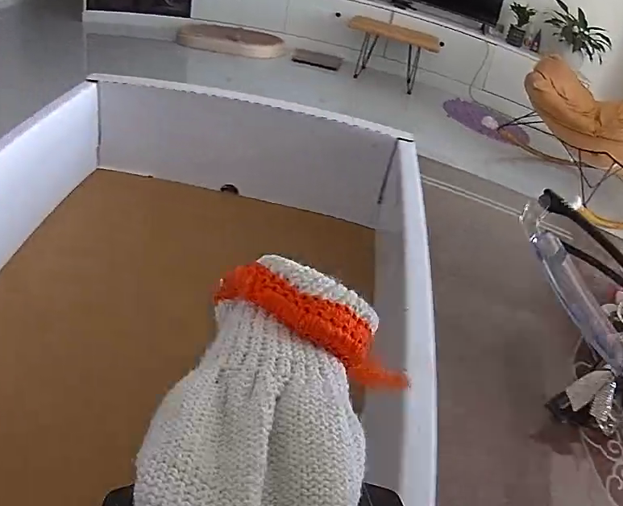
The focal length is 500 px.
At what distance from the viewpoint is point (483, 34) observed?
8.431 feet

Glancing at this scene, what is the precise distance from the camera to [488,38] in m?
2.513

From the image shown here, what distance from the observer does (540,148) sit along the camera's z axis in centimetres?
228.3

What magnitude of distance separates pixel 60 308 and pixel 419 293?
25.1 cm

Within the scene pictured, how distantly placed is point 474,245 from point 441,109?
7.074 ft

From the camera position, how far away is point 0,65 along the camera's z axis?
222.2cm

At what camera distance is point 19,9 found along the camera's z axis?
10.711 ft

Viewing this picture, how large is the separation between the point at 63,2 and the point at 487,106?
3.325 m

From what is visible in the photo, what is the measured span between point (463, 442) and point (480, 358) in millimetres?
86

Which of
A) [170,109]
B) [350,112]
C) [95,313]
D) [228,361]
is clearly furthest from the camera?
[350,112]

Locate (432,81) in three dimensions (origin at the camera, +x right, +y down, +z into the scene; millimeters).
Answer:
(708, -992, 2689)

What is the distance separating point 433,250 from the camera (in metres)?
0.476

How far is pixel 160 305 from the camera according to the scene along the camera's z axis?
0.351 meters

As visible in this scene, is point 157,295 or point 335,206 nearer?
point 157,295

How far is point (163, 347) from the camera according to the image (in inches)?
12.70

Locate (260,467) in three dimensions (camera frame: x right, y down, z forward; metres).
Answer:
(-0.008, 0.038, 0.082)

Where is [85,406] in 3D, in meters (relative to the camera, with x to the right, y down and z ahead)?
(-0.140, 0.093, 0.274)

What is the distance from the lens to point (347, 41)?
2.681 metres

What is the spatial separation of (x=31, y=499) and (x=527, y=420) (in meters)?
0.341

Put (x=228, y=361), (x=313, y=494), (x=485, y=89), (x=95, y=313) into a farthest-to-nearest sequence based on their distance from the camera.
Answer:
(x=485, y=89) → (x=95, y=313) → (x=228, y=361) → (x=313, y=494)

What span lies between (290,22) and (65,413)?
2.834 meters

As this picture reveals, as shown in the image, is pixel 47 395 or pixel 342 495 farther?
pixel 47 395

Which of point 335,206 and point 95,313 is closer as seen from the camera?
point 95,313
